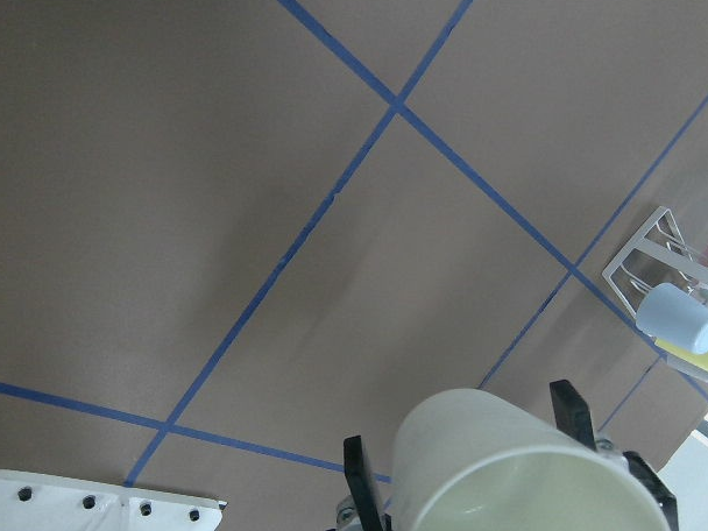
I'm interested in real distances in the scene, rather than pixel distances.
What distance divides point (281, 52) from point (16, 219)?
9.40 inches

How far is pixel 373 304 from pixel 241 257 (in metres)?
0.170

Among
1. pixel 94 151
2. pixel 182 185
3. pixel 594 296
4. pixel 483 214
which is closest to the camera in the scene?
pixel 94 151

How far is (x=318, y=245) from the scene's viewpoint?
539 millimetres

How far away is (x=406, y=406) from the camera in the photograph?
71.6 cm

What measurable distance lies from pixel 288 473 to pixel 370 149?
0.407m

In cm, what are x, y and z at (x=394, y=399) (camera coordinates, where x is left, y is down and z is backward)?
(-5.2, 17.5, -69.9)

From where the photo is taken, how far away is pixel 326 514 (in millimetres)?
739

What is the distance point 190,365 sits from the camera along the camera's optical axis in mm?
531

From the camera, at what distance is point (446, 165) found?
56.9cm

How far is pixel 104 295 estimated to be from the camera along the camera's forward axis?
46.2 cm

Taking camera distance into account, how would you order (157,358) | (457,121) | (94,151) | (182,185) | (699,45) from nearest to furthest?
(94,151), (182,185), (157,358), (457,121), (699,45)

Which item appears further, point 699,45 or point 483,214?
point 699,45

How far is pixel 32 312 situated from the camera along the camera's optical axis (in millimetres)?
440

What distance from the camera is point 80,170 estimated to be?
1.352 feet

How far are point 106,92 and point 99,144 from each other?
39 mm

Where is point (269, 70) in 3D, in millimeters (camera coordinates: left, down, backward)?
(68, -158, -443)

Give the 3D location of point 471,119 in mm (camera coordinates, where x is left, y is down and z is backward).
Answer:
(-120, -150, -557)

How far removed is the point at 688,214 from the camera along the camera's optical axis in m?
0.828

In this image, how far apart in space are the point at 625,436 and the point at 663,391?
117 mm

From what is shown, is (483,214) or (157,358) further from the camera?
(483,214)

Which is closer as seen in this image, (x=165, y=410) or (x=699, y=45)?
(x=165, y=410)

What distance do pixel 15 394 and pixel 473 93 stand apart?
0.503 metres
